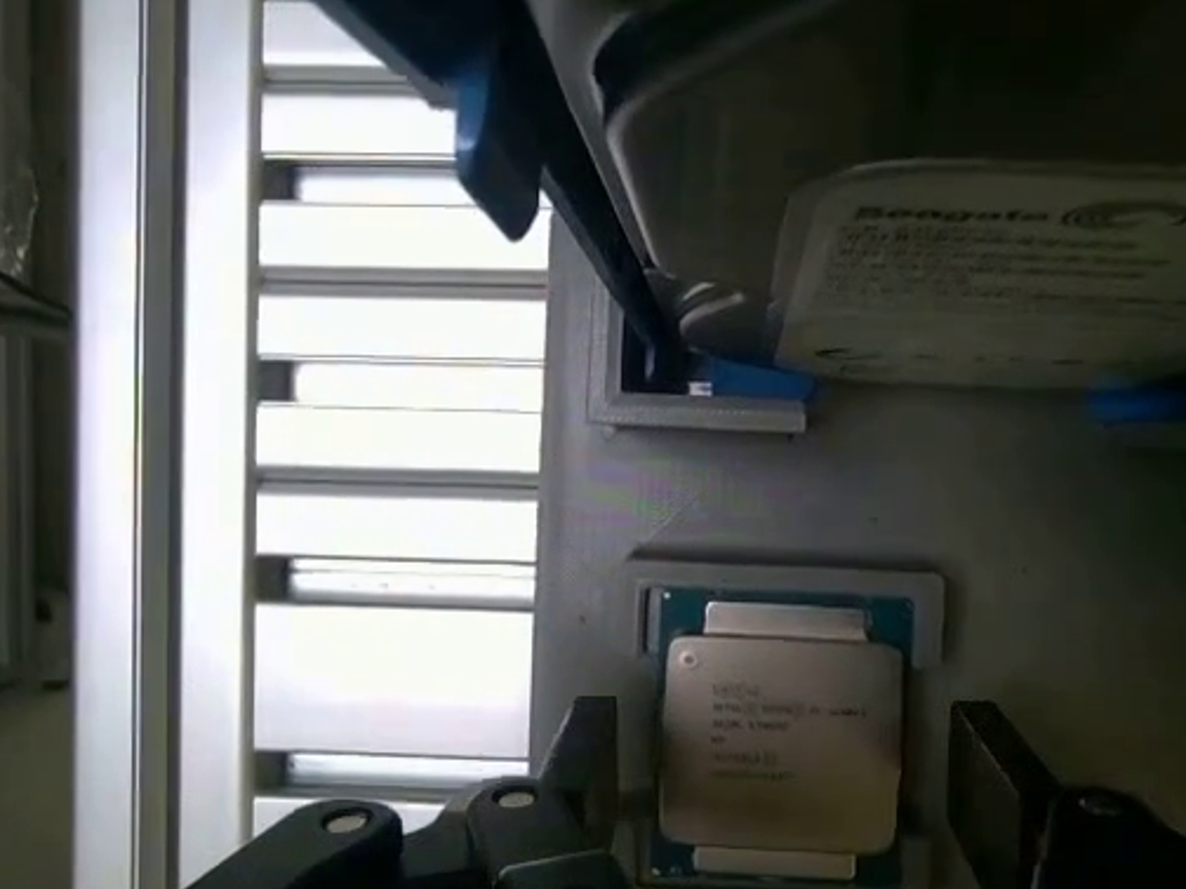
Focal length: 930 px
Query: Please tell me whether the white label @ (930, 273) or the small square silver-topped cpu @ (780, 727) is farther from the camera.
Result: the small square silver-topped cpu
